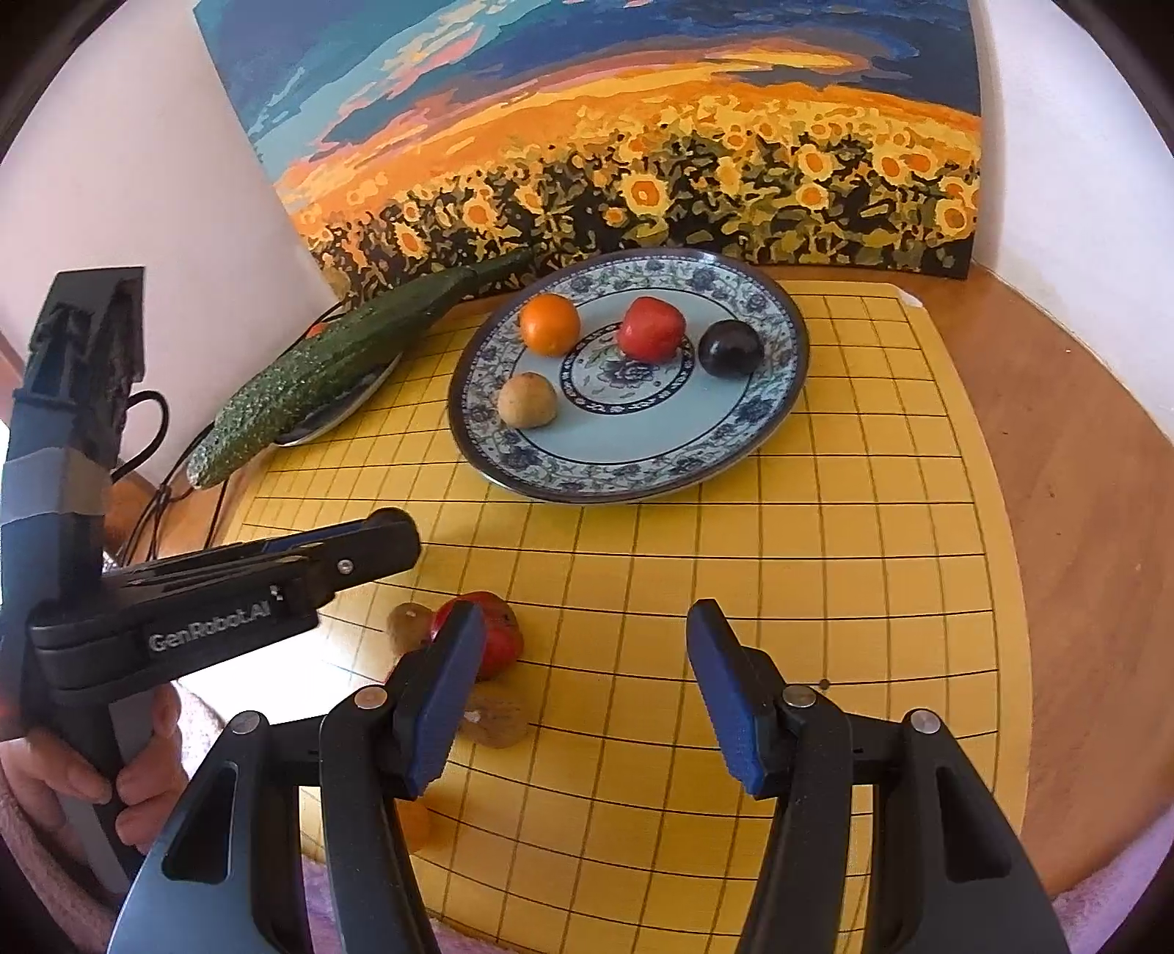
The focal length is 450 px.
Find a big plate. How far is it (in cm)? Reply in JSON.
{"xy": [633, 432], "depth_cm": 19.1}
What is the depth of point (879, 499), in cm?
14.8
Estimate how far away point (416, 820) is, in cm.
11.8
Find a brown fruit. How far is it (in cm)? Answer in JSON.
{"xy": [495, 720], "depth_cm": 12.7}
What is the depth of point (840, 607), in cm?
13.4
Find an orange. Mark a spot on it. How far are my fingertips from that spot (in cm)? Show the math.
Where the fingertips would meet: pixel (592, 615), depth ≈ 12.9 cm
Orange: pixel (548, 319), depth ≈ 21.3 cm
Ahead = object depth − fingertip depth = 21.3 − 12.9 = 8.4 cm
Right of the fingertips ≈ -2.1 cm
Down from the fingertips ≈ -12.2 cm
Distance = √(ahead² + right² + down²) = √(8.4² + (-2.1)² + (-12.2)²) = 15.0 cm
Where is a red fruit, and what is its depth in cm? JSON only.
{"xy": [650, 336], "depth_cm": 18.9}
